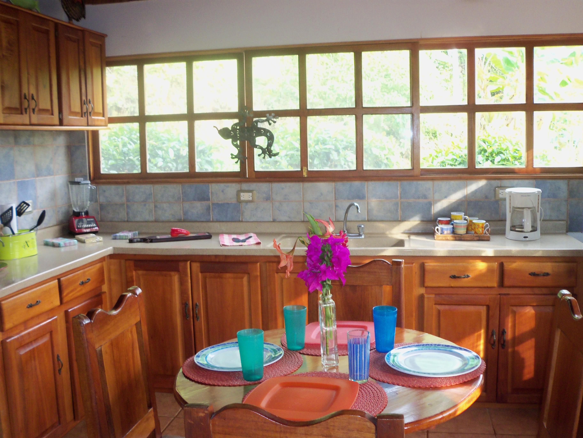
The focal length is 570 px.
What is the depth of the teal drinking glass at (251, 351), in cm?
171.1
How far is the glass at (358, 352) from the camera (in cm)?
168.0
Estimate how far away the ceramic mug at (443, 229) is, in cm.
326.4
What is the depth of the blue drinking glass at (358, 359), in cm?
168.0
